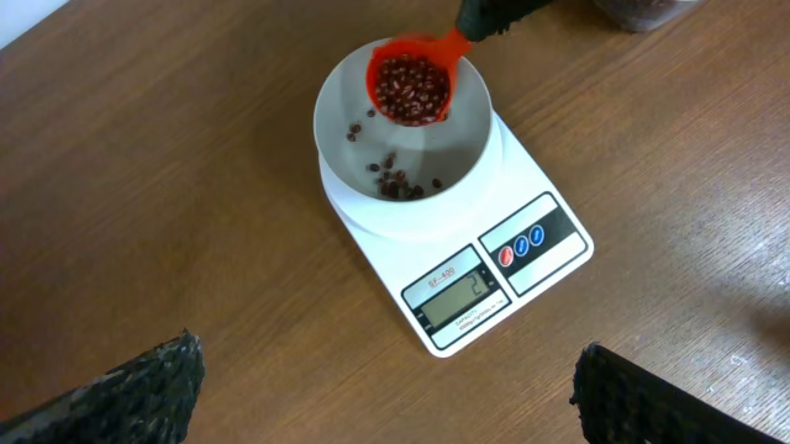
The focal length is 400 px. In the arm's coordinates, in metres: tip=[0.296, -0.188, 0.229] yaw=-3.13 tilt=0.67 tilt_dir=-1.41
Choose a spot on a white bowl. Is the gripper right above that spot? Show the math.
White bowl: at (448, 152)
Where the gripper would land: (426, 325)
Gap right in the image ≈ 0.018 m
Gap up in the image ≈ 0.129 m
Image right, in the arm's axes = (cos(yaw), sin(yaw)) = (cos(-3.13), sin(-3.13)) = (-1.000, -0.012)
Image up, in the arm's axes = (-sin(yaw), cos(yaw)) = (0.012, -1.000)
Move = gap right · image right + gap up · image up = 0.018 · (-1.000, -0.012) + 0.129 · (0.012, -1.000) = (-0.016, -0.129) m
Goal = tip + move = (0.296, -0.188) + (-0.016, -0.129) = (0.280, -0.317) m
Length of the move = √((-0.016)² + (-0.129)²) = 0.130 m
Lined up (within 0.02 m)? 0.130 ≥ 0.02, so no
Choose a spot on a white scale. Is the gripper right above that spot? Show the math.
White scale: at (462, 278)
Where the gripper would land: (426, 325)
Gap right in the image ≈ 0.027 m
Gap up in the image ≈ 0.036 m
Image right, in the arm's axes = (cos(yaw), sin(yaw)) = (cos(-3.13), sin(-3.13)) = (-1.000, -0.012)
Image up, in the arm's axes = (-sin(yaw), cos(yaw)) = (0.012, -1.000)
Move = gap right · image right + gap up · image up = 0.027 · (-1.000, -0.012) + 0.036 · (0.012, -1.000) = (-0.027, -0.036) m
Goal = tip + move = (0.296, -0.188) + (-0.027, -0.036) = (0.269, -0.224) m
Length of the move = √((-0.027)² + (-0.036)²) = 0.045 m
Lined up (within 0.02 m)? 0.045 ≥ 0.02, so no
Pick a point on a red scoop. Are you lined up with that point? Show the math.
Red scoop: at (442, 51)
Where the gripper would land: (426, 325)
Gap right in the image ≈ 0.015 m
Gap up in the image ≈ 0.162 m
Image right, in the arm's axes = (cos(yaw), sin(yaw)) = (cos(-3.13), sin(-3.13)) = (-1.000, -0.012)
Image up, in the arm's axes = (-sin(yaw), cos(yaw)) = (0.012, -1.000)
Move = gap right · image right + gap up · image up = 0.015 · (-1.000, -0.012) + 0.162 · (0.012, -1.000) = (-0.013, -0.162) m
Goal = tip + move = (0.296, -0.188) + (-0.013, -0.162) = (0.283, -0.350) m
Length of the move = √((-0.013)² + (-0.162)²) = 0.163 m
Lined up (within 0.02 m)? 0.163 ≥ 0.02, so no
